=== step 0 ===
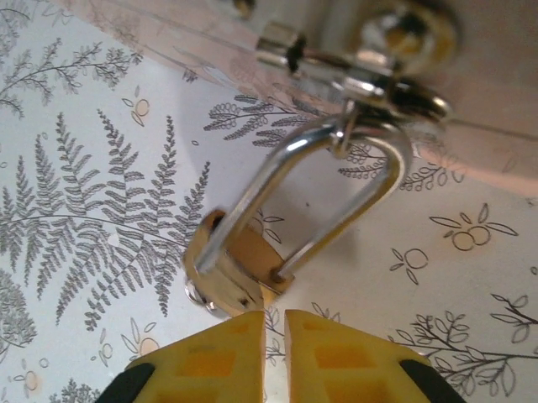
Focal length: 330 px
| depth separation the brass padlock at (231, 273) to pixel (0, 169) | 3.4 inches. |
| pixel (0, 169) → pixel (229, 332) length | 7.3 inches. |
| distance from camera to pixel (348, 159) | 4.0 inches. |
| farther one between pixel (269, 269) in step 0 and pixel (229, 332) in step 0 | Pixel (269, 269) in step 0. |
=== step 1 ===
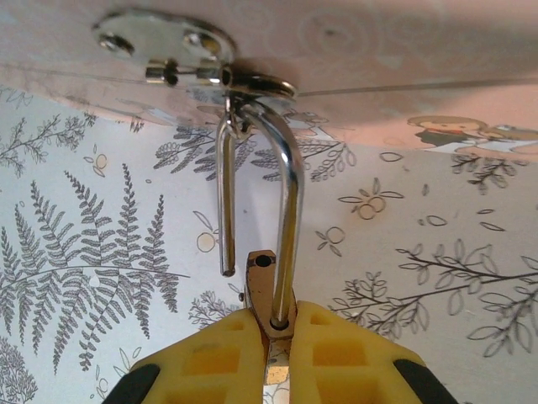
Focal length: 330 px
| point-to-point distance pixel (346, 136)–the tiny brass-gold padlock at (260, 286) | 2.0 inches. |
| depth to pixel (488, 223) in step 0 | 3.3 inches. |
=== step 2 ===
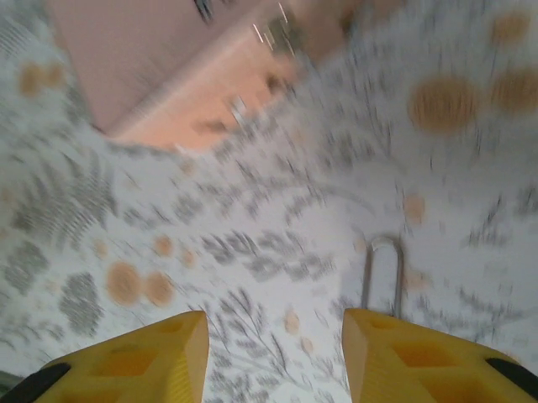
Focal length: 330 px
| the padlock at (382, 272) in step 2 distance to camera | 8.5 inches. |
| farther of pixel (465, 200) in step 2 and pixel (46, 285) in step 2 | Pixel (46, 285) in step 2. |
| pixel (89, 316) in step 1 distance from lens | 6.2 inches. |
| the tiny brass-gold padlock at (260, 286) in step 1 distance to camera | 3.6 inches. |
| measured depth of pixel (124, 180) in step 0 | 5.5 inches. |
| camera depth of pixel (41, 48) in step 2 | 13.7 inches. |
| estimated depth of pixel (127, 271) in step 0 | 5.4 inches. |
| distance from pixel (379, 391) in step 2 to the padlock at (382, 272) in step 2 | 6.3 inches. |
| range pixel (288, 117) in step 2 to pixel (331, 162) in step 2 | 1.9 inches. |
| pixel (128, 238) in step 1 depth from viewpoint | 5.9 inches. |
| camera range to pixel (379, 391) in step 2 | 2.5 inches. |
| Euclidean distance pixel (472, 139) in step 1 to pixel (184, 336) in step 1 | 4.8 inches. |
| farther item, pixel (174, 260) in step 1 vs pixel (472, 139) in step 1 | Pixel (174, 260) in step 1. |
